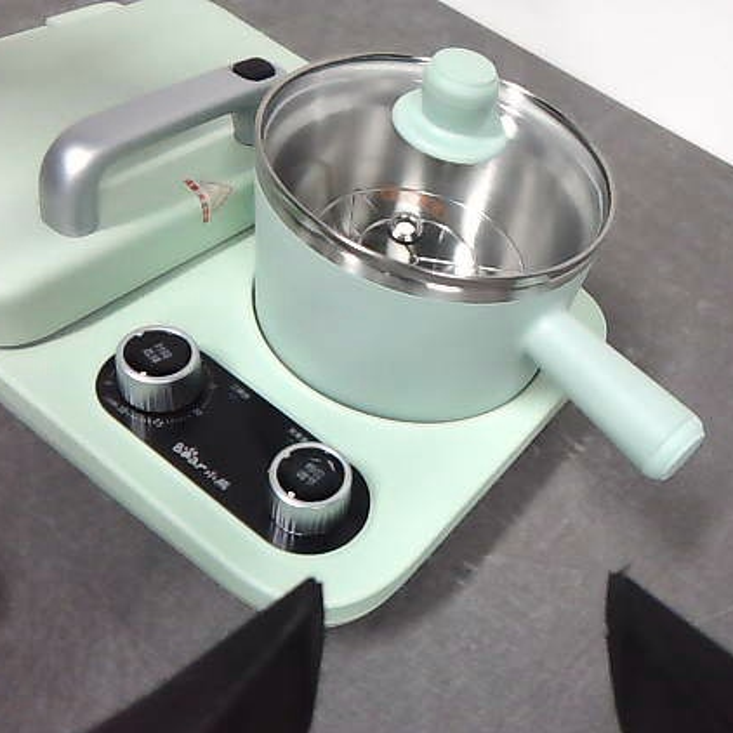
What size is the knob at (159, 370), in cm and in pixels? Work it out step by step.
Real span ≈ 3.7 cm
Endpoints: (151, 326), (167, 410)
Span in pixels = √((167 - 151)² + (410 - 326)²) = 86 px
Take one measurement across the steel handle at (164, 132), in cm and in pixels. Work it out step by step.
Real span ≈ 12.8 cm
Endpoints: (41, 201), (275, 72)
Span in pixels = √((275 - 41)² + (201 - 72)²) = 267 px
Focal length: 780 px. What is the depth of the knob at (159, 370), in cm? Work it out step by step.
Depth = focal length · real span / span in pixels = 780 · 3.7 / 86 = 33.6 cm
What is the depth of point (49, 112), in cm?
38.6
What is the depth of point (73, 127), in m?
0.33
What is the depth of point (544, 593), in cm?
39.1
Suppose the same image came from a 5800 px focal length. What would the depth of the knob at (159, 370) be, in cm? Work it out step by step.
Depth = focal length · real span / span in pixels = 5800 · 3.7 / 86 = 249.5 cm
